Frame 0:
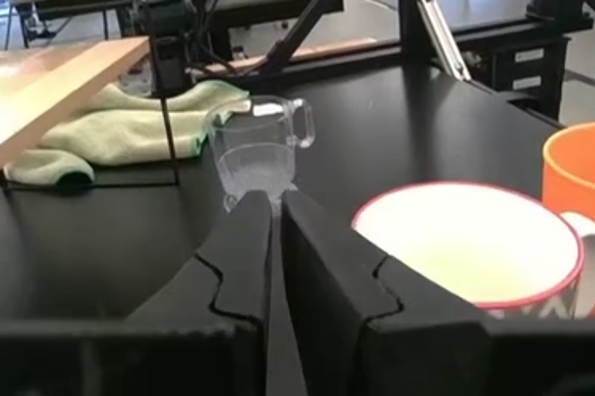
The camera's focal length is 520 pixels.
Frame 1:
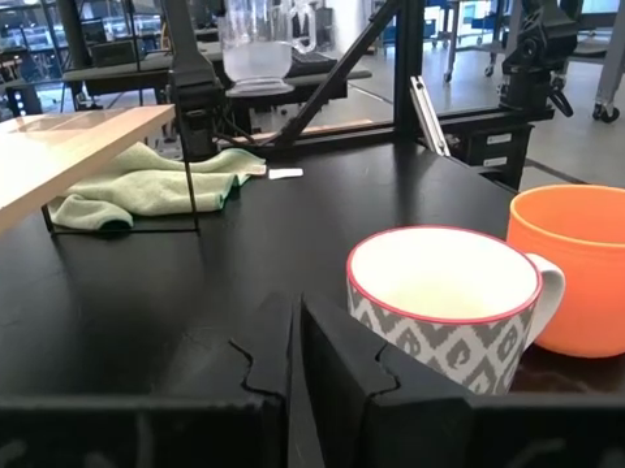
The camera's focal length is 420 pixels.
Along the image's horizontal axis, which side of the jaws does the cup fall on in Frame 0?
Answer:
right
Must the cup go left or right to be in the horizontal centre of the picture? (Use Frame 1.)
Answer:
left
